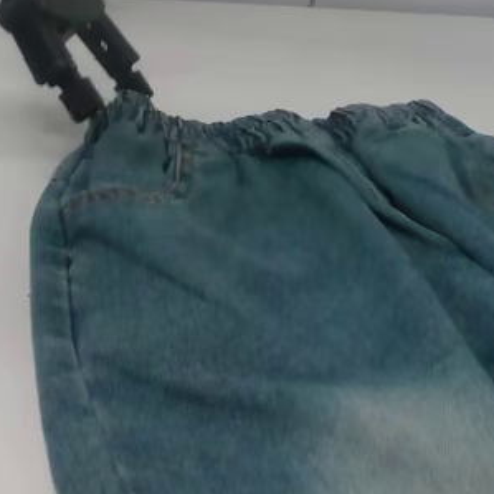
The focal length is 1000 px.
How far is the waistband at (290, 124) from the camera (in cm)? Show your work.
True size: about 23.5 cm
Edges: (95, 118), (472, 131)
Apparent size = sqrt((472 - 95)^2 + (131 - 118)^2) = 377 px
Depth = focal length * true size / apparent size = 1000 * 23.5 / 377 = 62.3 cm
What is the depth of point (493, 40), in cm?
90.6
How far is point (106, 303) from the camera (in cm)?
43.7
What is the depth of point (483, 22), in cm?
96.7
